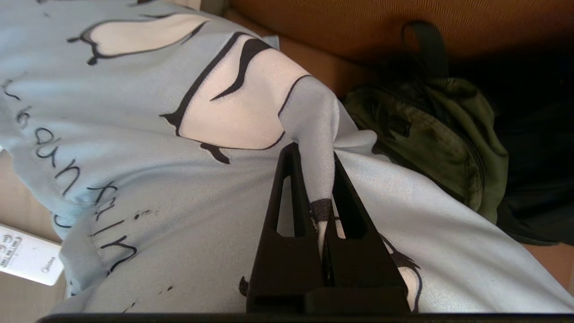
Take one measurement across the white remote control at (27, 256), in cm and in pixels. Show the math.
True size ~ 5.1 cm
Endpoints: (21, 277), (35, 236)
Size in the image = sqrt((35 - 21)**2 + (277 - 236)**2) = 43 px
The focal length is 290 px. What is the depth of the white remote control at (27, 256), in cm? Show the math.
Distance from the camera = focal length * true size / size in the image = 290 * 5.1 / 43 = 34.4 cm
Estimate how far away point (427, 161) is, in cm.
40.7
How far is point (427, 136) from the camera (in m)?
0.374
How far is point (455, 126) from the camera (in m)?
0.349
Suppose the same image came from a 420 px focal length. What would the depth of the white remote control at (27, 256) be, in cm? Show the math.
Distance from the camera = focal length * true size / size in the image = 420 * 5.1 / 43 = 49.8 cm
